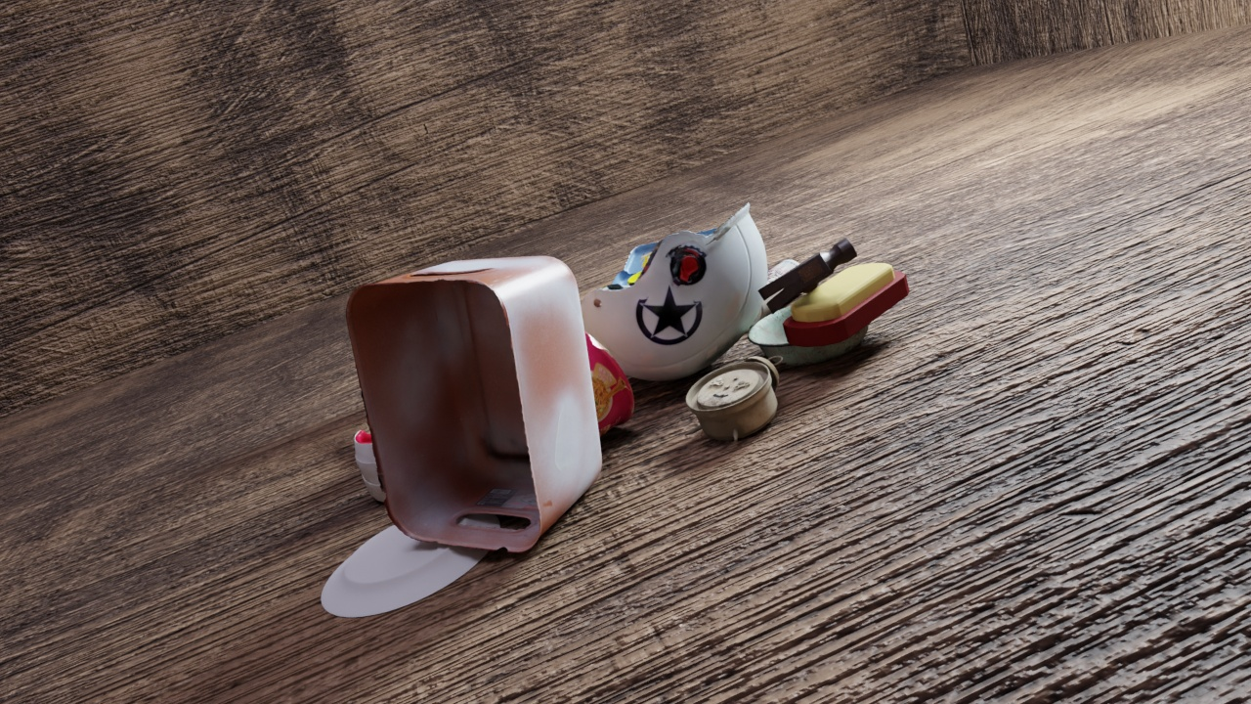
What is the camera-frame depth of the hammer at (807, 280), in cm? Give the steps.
Opposite edges: (766, 302), (854, 248)
Real size across the view ≈ 13.2 cm
Size in the image = √((854 − 766)² + (302 − 248)²) = 103 px
Focal length ≈ 900 px
Depth = focal length × real size ÷ size in the image = 900 × 13.2 ÷ 103 = 115.3 cm
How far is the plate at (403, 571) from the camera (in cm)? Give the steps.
Opposite edges: (322, 604), (485, 552)
Real size across the view ≈ 17.3 cm
Size in the image = √((485 − 322)² + (604 − 552)²) = 171 px
Depth = focal length × real size ÷ size in the image = 900 × 17.3 ÷ 171 = 91.1 cm
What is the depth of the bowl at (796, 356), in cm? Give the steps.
Opposite edges: (752, 327), (850, 350)
Real size across the view ≈ 12.3 cm
Size in the image = √((850 − 752)² + (350 − 327)²) = 101 px
Depth = focal length × real size ÷ size in the image = 900 × 12.3 ÷ 101 = 109.6 cm
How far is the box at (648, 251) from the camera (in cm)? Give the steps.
Opposite edges: (610, 289), (707, 229)
Real size across the view ≈ 17.8 cm
Size in the image = √((707 − 610)² + (289 − 229)²) = 114 px
Depth = focal length × real size ÷ size in the image = 900 × 17.8 ÷ 114 = 140.5 cm
